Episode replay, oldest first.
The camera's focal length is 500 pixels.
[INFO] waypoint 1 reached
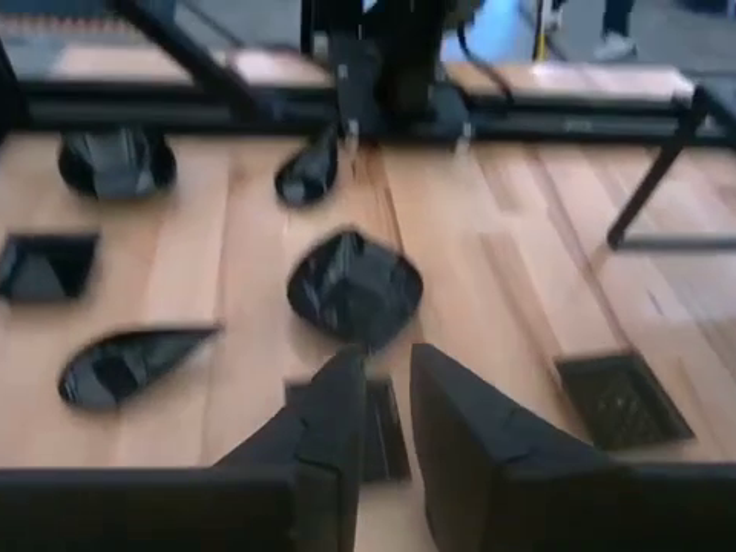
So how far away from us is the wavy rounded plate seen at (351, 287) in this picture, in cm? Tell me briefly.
It's 32.2 cm away.
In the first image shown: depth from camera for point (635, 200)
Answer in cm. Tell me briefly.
The depth is 38.4 cm.
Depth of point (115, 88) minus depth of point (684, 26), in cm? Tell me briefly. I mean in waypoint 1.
Depth difference is -266.4 cm.
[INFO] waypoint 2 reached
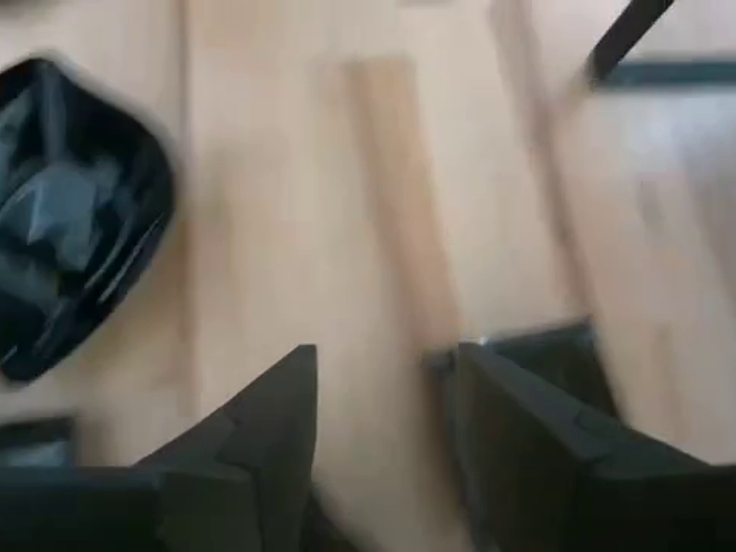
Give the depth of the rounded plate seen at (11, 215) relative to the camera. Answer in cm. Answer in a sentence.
The camera is 14.2 cm from the rounded plate seen at (11, 215).
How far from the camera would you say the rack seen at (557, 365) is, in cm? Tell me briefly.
I'd say 16.8 cm.
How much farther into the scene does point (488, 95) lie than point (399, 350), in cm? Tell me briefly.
About 3.8 cm further away.
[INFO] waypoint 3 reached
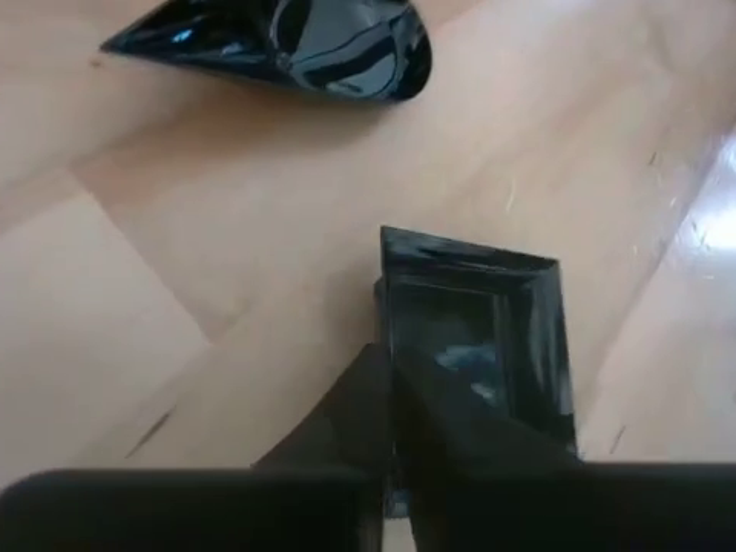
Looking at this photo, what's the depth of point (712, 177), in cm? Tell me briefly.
Point (712, 177) sits about 25.3 cm away.
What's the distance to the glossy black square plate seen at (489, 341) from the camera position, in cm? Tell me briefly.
About 12.5 cm.
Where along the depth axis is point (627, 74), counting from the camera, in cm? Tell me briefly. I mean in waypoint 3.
Close to 22.8 cm.
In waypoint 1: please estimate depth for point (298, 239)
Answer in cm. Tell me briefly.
The depth is 38.1 cm.
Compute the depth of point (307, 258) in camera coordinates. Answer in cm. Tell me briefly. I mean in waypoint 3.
12.0 cm, roughly.
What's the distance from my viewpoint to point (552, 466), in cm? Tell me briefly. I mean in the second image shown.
6.9 cm from the camera.
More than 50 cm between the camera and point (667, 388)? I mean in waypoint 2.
No.
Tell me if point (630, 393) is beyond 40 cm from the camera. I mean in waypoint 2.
No.
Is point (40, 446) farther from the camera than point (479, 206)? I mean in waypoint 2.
No.
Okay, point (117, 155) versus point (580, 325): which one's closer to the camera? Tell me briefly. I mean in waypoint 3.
It looks like point (117, 155) is nearer.
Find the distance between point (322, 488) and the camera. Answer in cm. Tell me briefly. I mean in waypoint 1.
Point (322, 488) sits about 3.6 cm away.
